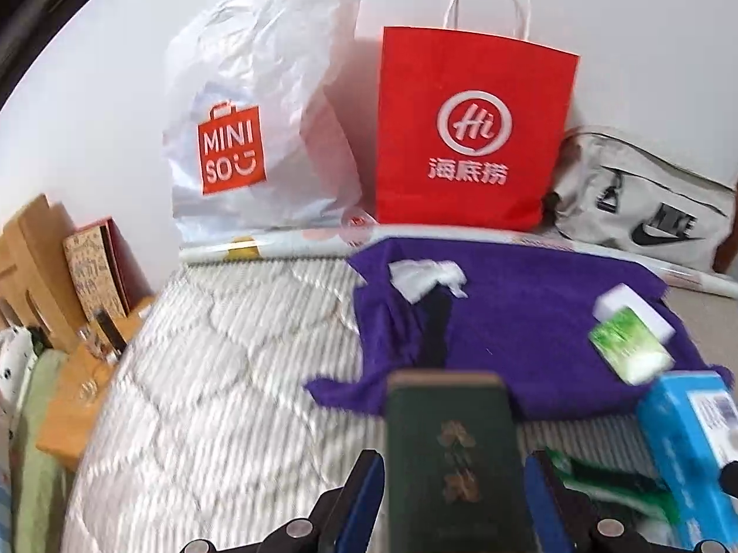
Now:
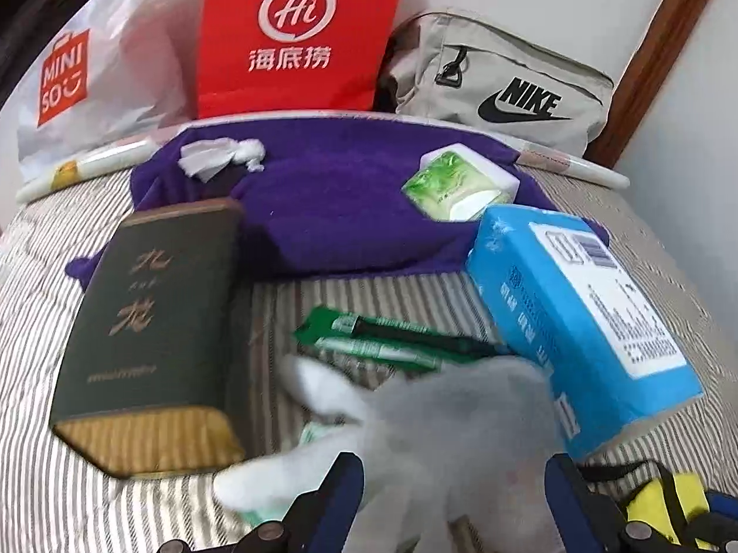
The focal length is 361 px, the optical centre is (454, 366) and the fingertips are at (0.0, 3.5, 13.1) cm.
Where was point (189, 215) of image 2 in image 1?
[468, 388]
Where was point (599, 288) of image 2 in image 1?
[727, 447]
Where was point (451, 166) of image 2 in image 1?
[628, 322]
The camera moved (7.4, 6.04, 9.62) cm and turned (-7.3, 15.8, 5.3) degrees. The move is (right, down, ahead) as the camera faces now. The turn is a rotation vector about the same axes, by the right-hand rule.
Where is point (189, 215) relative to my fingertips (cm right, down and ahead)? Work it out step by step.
In image 1: (468, 388)
Lens distortion: too large to triangulate
Depth by eye ~ 12.7 cm
Right of the camera ~ -12.8 cm
Down from the camera ~ -7.2 cm
Offset = (right, down, depth) - fingertips = (-12.8, -7.2, 12.7) - (0.0, 3.5, 13.1) = (-12.8, -10.7, -0.4) cm
Between the fingers? no
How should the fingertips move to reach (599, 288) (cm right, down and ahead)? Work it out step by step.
In image 1: (727, 447)
Lens distortion: too large to triangulate
Depth by eye ~ 18.9 cm
Right of the camera ~ 8.2 cm
Down from the camera ~ -4.4 cm
Offset = (right, down, depth) - fingertips = (8.2, -4.4, 18.9) - (0.0, 3.5, 13.1) = (8.2, -7.9, 5.8) cm
Between the fingers? no
